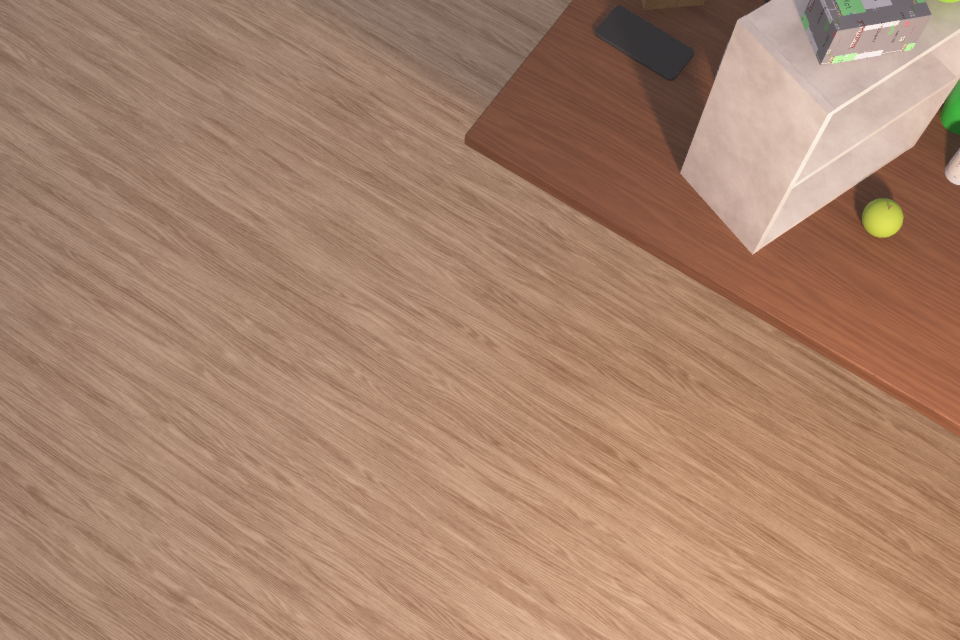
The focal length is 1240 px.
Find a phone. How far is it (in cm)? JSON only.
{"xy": [644, 43], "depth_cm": 204.7}
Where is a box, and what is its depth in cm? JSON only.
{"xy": [863, 27], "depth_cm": 152.7}
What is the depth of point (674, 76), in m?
2.023
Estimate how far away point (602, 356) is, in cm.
263.0
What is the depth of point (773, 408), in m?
2.600
